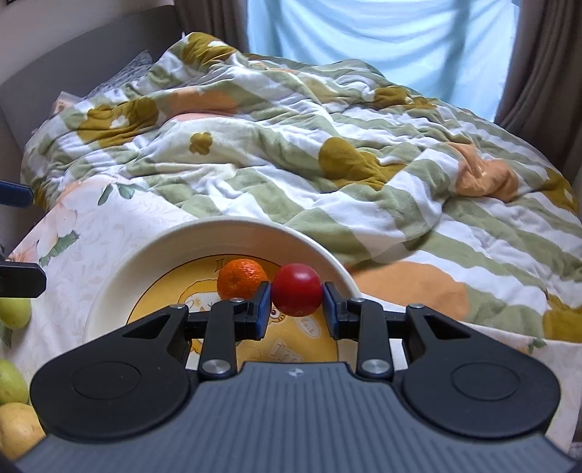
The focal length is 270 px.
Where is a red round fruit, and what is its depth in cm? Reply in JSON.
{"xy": [295, 288], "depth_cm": 13.0}
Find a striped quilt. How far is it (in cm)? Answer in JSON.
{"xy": [437, 207], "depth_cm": 48.1}
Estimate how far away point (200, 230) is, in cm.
20.3
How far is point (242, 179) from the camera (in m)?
0.563
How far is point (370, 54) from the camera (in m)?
1.054
